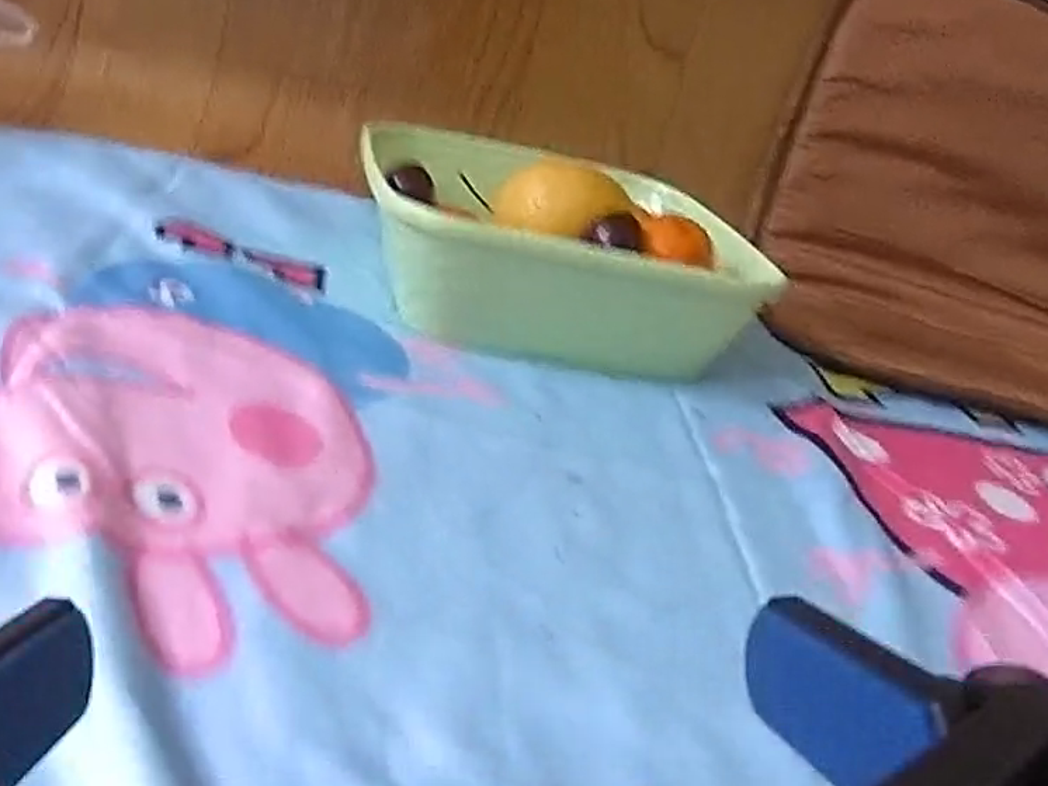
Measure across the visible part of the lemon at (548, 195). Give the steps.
Actual span ≈ 5.8 cm
Edges: (502, 187), (631, 211)
Span in pixels = √((631 - 502)² + (211 - 187)²) = 131 px
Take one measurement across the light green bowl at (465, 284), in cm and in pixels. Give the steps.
Actual span ≈ 15.7 cm
Edges: (382, 224), (767, 303)
Span in pixels = √((767 - 382)² + (303 - 224)²) = 393 px
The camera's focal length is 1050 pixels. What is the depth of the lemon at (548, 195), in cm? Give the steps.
Distance = focal length × actual span / span in pixels = 1050 × 5.8 / 131 = 46.5 cm
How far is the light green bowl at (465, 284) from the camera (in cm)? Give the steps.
Distance = focal length × actual span / span in pixels = 1050 × 15.7 / 393 = 41.9 cm
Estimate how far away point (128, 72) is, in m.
0.590
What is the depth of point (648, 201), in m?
0.543
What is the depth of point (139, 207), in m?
0.475
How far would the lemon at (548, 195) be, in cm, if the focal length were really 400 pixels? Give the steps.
Distance = focal length × actual span / span in pixels = 400 × 5.8 / 131 = 17.7 cm
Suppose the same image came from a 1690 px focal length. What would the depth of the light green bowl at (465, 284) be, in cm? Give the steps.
Distance = focal length × actual span / span in pixels = 1690 × 15.7 / 393 = 67.5 cm
